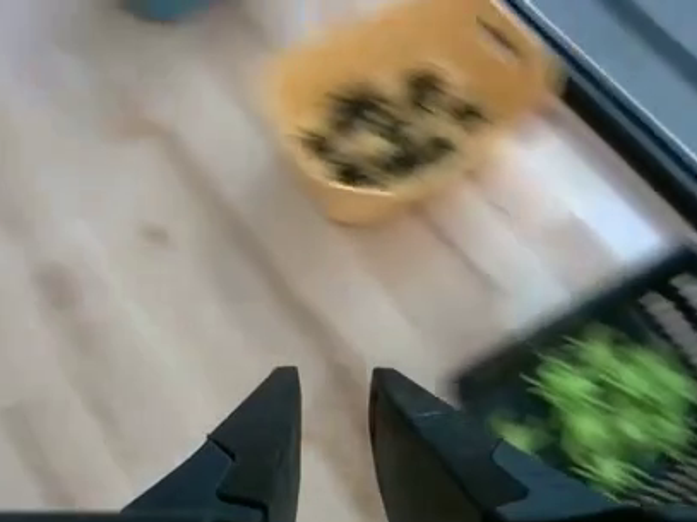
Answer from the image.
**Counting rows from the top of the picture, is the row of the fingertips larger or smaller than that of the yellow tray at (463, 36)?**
Larger.

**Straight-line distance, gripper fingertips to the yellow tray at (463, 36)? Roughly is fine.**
Roughly 33cm.

